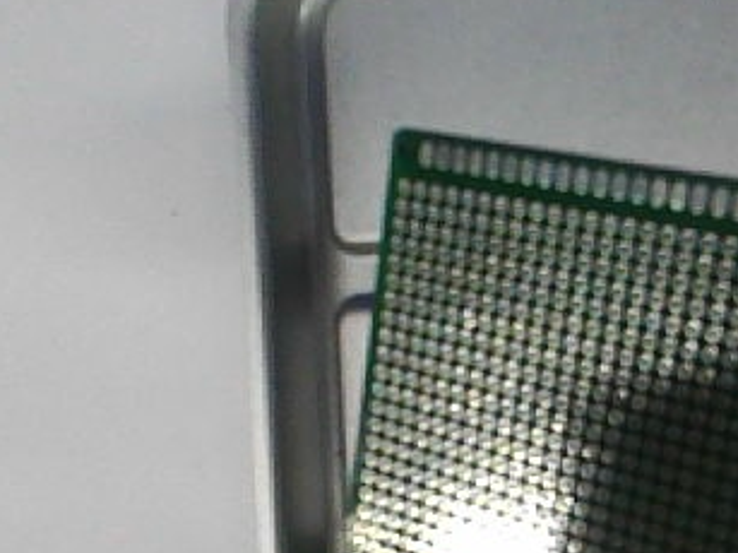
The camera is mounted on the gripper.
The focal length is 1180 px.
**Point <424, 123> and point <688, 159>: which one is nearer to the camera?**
point <688, 159>

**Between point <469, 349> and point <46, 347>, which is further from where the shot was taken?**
point <46, 347>

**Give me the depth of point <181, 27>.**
7.3 inches

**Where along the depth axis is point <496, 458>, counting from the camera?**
6.0 inches

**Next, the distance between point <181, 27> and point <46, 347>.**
2.4 inches

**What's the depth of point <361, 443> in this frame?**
6.5 inches

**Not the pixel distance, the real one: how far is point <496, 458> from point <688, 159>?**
1.8 inches

